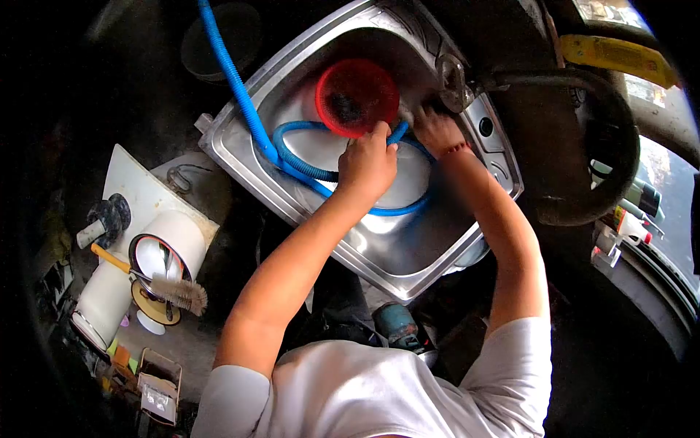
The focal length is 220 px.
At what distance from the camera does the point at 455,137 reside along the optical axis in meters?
0.352

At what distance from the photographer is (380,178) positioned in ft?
0.919

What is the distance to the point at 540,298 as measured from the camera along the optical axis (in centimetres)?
21.0

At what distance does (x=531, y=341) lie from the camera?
171 mm

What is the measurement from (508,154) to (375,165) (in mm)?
321

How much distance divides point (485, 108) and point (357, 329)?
479 millimetres

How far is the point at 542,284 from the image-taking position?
222mm

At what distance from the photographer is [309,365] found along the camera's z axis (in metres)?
0.217

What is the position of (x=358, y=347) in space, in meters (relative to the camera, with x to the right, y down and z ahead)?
(-0.012, 0.166, 0.268)

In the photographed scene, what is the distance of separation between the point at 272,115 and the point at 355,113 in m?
0.179

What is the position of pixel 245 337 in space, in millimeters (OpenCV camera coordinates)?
(-133, 123, 195)

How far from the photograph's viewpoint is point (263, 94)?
24.7 cm

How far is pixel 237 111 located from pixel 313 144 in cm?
24.1

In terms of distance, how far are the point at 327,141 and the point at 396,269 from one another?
1.074ft

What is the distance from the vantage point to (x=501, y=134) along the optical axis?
14.35 inches

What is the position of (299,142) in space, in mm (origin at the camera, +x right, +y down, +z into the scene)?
(-156, -185, 469)

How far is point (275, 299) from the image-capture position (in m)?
0.225
